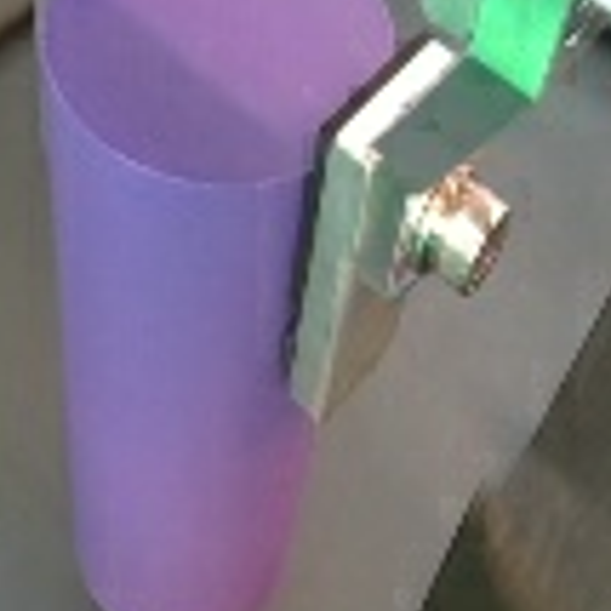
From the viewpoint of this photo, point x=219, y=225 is 13 centimeters away.
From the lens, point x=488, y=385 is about 28 centimeters away.
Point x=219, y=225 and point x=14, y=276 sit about 16 centimeters from each other.
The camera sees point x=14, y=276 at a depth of 27 centimeters.
